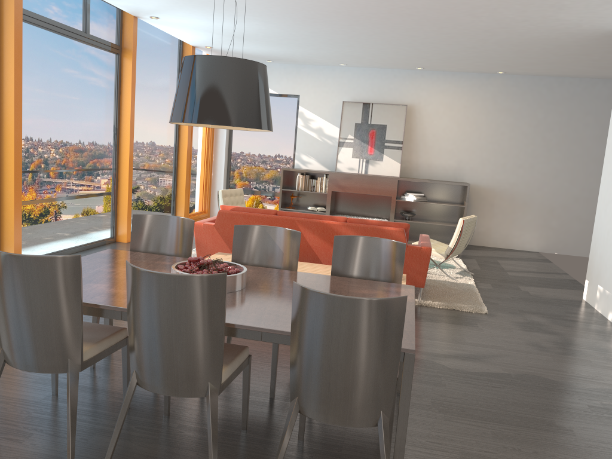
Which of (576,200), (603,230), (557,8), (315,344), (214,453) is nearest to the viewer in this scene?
(315,344)

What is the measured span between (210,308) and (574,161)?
29.6ft

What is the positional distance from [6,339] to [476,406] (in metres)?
2.69

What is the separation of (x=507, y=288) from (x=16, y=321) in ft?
18.7

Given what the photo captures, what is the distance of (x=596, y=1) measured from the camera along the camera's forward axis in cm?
510

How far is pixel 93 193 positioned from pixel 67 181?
1.91ft

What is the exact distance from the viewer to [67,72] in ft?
20.7

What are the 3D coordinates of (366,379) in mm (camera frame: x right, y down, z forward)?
(243, 627, 2145)

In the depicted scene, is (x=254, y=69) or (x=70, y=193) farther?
(x=70, y=193)

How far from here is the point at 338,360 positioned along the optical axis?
2124 millimetres

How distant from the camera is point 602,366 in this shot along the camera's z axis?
422 centimetres

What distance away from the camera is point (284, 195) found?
10101 millimetres

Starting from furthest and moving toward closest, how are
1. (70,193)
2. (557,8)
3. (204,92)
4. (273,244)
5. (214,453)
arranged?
(70,193)
(557,8)
(273,244)
(204,92)
(214,453)

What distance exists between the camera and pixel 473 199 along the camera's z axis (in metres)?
9.89

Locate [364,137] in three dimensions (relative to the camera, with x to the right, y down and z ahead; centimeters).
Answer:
(109, -163, 990)

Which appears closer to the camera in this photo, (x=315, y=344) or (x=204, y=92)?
(x=315, y=344)

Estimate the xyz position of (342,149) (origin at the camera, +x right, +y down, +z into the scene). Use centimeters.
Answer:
(68, -141, 996)

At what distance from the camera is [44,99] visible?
595cm

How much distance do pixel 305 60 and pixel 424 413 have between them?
7.72 m

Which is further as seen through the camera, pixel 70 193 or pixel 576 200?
pixel 576 200

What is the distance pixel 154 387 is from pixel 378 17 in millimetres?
5286

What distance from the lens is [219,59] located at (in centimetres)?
265

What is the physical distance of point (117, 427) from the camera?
242cm
